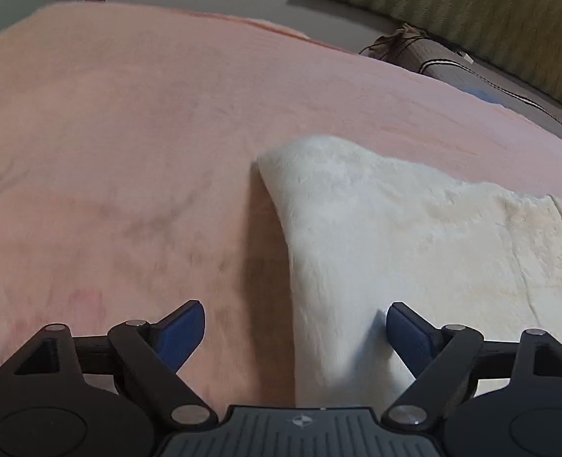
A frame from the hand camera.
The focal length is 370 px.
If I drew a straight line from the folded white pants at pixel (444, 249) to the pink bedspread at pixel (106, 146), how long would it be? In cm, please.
23.0
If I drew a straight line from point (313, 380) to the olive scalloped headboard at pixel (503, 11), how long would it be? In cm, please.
145.5
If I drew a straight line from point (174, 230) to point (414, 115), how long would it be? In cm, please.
38.9
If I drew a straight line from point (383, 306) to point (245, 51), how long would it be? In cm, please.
36.5
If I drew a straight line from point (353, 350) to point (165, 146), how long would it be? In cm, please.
18.8
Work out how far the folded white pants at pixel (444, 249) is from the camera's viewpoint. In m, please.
0.207
